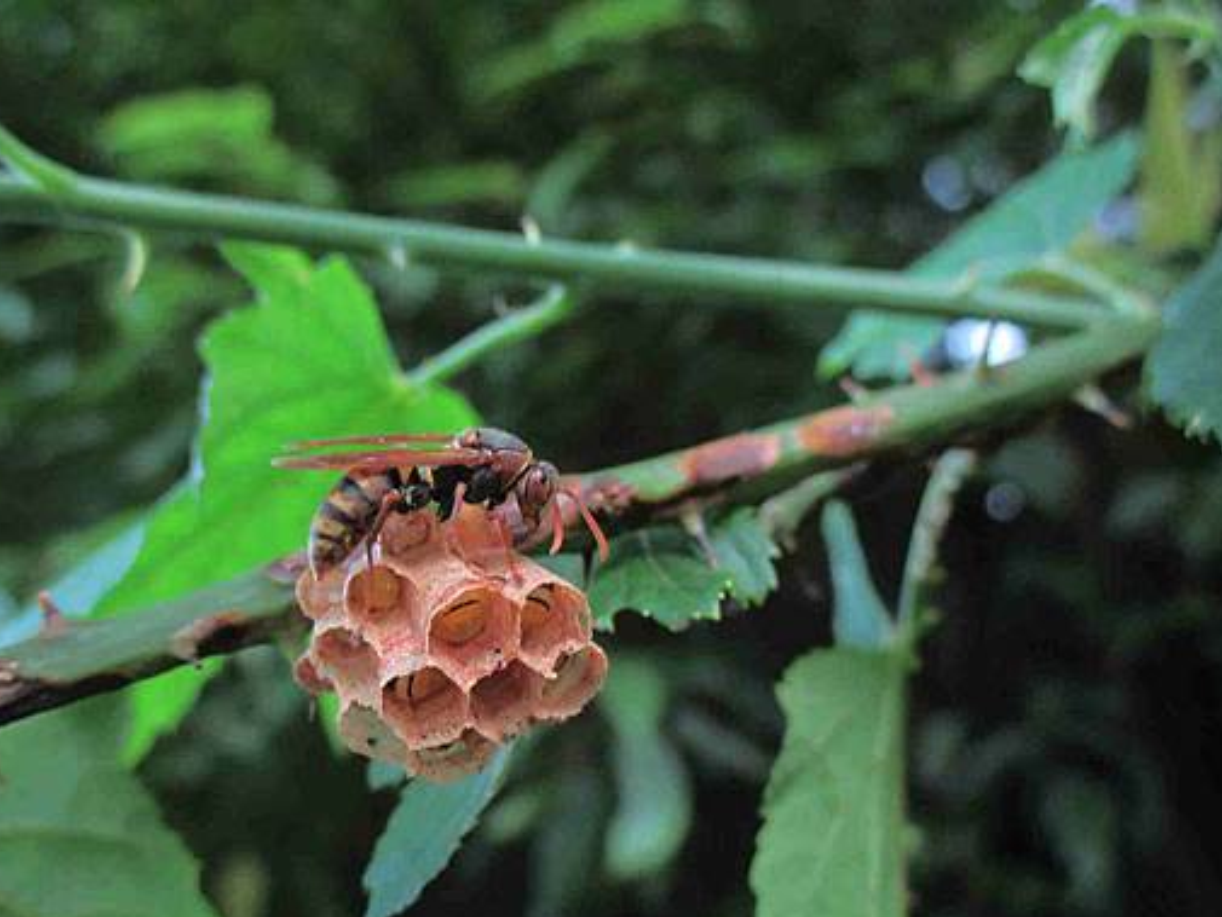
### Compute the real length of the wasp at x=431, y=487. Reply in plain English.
The object referred to as the wasp at x=431, y=487 is roughly 1.7cm long.

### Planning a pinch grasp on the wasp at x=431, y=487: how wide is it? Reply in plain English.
For the wasp at x=431, y=487, the width is 0.5cm.

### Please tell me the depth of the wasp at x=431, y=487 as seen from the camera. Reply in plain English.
The camera is separated from the wasp at x=431, y=487 by 13.8cm.

